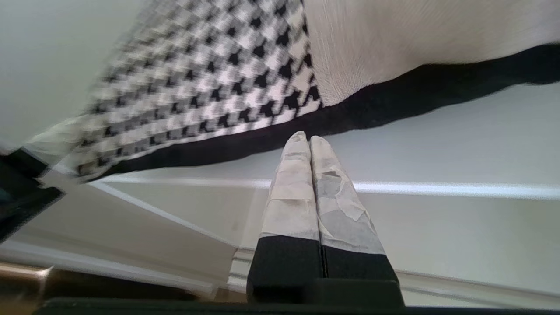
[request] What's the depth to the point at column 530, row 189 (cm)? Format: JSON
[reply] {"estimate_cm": 17.1}
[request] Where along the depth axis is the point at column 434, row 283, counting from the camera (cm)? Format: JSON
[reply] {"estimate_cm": 55.3}
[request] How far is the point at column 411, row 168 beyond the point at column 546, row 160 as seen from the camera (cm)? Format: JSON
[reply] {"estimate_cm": 4.4}
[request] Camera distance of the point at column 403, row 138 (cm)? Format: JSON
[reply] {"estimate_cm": 22.0}
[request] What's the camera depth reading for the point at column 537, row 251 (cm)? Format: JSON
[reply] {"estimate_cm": 50.9}
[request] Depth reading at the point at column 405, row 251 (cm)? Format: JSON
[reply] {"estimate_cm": 59.9}
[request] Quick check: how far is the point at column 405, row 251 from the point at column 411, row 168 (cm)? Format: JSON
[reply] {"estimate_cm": 46.5}
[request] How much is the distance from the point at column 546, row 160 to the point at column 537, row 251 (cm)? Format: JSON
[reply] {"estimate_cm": 49.5}
